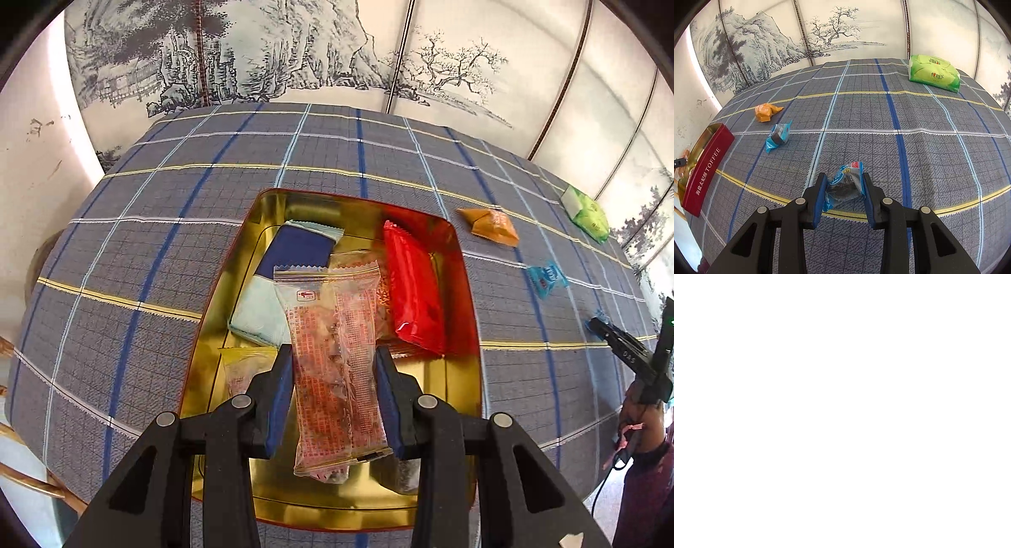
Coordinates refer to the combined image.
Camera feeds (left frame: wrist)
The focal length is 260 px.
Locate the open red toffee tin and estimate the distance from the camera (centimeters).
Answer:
(470, 304), 17.2 centimeters

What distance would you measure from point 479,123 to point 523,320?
63.3 cm

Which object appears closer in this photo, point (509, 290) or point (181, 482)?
point (181, 482)

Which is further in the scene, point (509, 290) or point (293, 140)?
point (293, 140)

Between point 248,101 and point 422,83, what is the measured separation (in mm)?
461

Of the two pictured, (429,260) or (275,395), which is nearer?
(275,395)

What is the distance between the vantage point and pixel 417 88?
506mm

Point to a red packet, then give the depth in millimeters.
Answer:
[415,290], 189 millimeters

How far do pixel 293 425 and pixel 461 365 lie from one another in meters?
0.128

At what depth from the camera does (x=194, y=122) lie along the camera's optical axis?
39.5cm

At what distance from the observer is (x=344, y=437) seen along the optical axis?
10.9 cm

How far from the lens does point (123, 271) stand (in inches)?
8.05

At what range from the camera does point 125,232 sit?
231mm

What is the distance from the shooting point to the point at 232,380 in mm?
149

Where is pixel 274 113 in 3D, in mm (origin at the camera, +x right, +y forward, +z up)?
(-119, 417, 339)

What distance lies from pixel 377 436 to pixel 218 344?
12.0cm

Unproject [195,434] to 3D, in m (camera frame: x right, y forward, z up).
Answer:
(-0.044, 0.063, -0.046)

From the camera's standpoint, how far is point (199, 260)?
0.221 m

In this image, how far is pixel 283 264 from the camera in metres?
0.206
